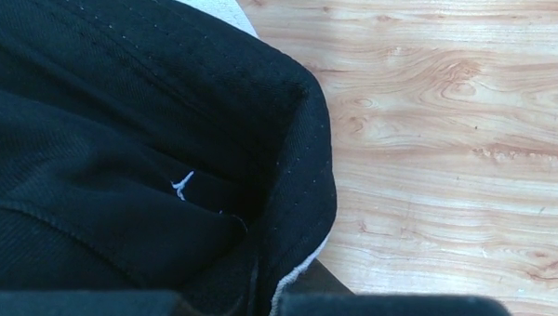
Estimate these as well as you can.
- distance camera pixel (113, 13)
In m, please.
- About 0.175 m.
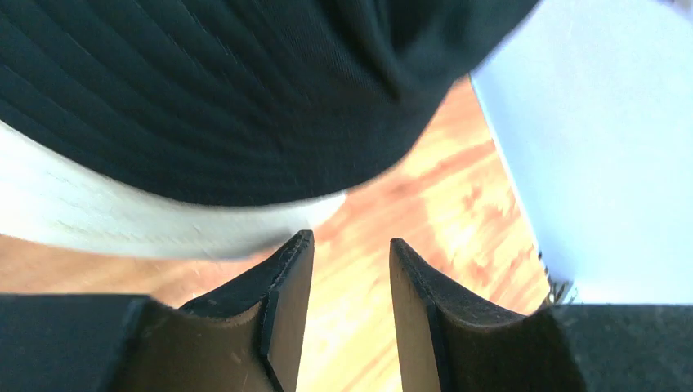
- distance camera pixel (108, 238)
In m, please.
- About 0.098 m.
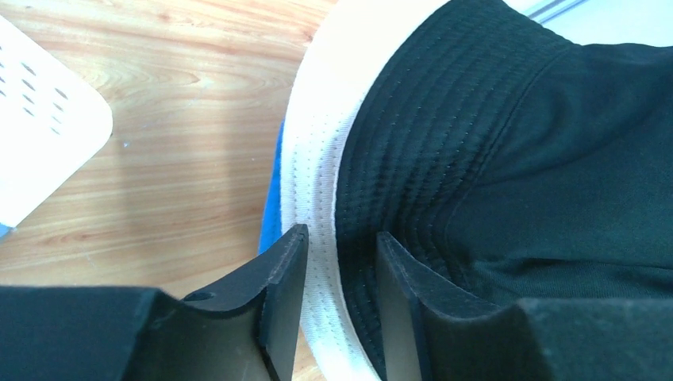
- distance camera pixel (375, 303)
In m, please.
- About 0.154 m.
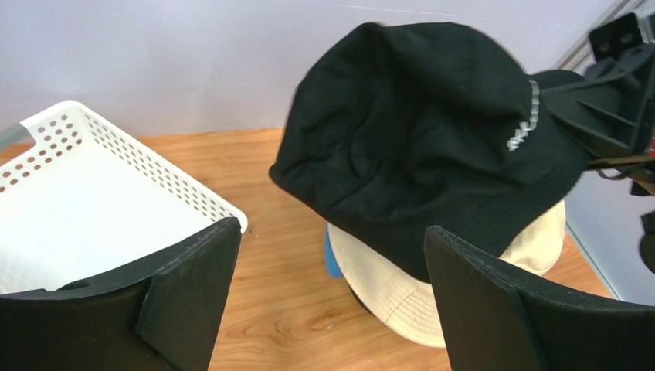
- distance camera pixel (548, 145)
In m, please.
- About 0.229 m.
